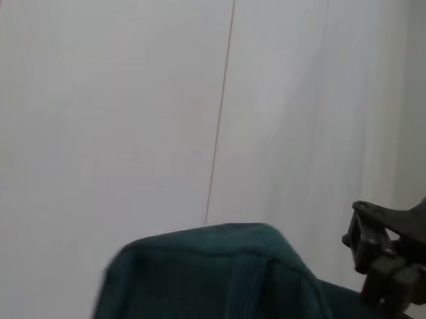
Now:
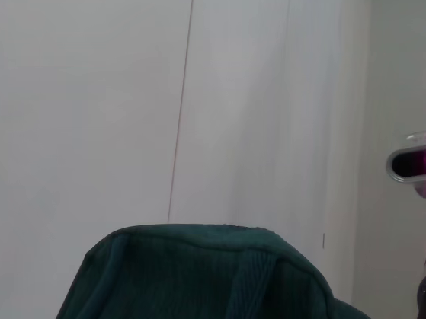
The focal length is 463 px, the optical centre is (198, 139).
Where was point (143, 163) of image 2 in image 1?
[182, 171]
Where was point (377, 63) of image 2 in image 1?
[415, 73]
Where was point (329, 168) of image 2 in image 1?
[364, 179]
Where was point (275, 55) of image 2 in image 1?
[312, 64]
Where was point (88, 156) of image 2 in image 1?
[131, 163]
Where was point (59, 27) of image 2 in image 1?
[108, 38]
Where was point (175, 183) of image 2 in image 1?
[212, 192]
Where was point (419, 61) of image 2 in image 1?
out of view
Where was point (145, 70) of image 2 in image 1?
[187, 80]
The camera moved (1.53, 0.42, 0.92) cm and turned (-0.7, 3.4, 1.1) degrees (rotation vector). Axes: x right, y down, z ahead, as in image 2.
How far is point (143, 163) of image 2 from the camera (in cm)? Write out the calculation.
Match in image 1: (182, 171)
Lens distortion: small
Corrected for the turn = (182, 171) rotated by (0.7, -3.4, -1.1) degrees = (155, 166)
Shift in x = 155 − 143 = 12 px
Pixels from centre = 155 − 198 = -43 px
Depth = (focal length × move right − pixels from centre × move ahead) ÷ shift = (463 × 1.53 − (-43) × 0.92) ÷ 12 = (708.39 − (-39.56)) ÷ 12 = 747.95 ÷ 12 = 62.3 cm
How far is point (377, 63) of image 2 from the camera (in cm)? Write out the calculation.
Match in image 1: (415, 73)
Lens distortion: small
Corrected for the turn = (415, 73) rotated by (0.7, -3.4, -1.1) degrees = (381, 65)
Shift in x = 381 − 377 = 4 px, too small to triangulate
Depth ≈ 153.0 cm
